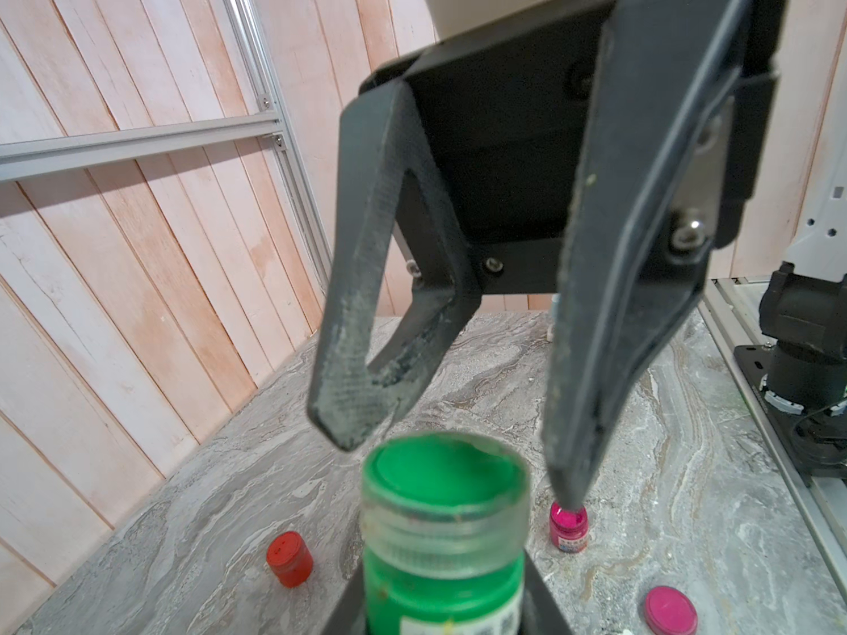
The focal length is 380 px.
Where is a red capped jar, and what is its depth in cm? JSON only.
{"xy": [290, 558], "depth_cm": 33.9}
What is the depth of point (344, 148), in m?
0.090
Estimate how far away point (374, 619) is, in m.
0.068
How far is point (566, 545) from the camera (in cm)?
32.7
